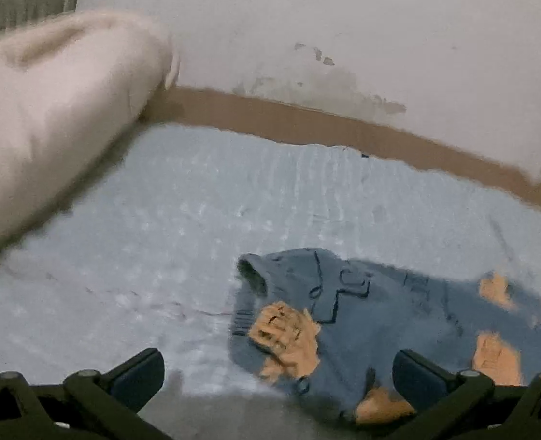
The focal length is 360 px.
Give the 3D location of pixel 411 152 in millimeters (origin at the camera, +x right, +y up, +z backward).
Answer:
(423, 213, -1013)

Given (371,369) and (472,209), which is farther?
(472,209)

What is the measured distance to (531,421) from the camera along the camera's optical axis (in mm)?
54

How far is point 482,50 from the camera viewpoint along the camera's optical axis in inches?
44.00

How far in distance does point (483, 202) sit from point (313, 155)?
300 millimetres

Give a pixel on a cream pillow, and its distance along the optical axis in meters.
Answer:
(0, 133), 0.226 meters

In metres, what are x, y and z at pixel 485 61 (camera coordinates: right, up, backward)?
(0.835, 0.662, -1.135)

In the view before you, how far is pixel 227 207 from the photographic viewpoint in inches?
14.66

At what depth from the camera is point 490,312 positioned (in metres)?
0.257

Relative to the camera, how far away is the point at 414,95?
1.263 meters

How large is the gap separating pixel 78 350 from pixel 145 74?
1.662ft

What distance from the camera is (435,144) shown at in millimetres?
1231

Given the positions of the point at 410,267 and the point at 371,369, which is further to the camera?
the point at 410,267

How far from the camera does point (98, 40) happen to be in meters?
0.531

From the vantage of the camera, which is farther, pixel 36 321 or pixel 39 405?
pixel 36 321

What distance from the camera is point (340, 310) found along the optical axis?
0.208 meters

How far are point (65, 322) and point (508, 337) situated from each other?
0.332 m

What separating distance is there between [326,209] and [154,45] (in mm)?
539
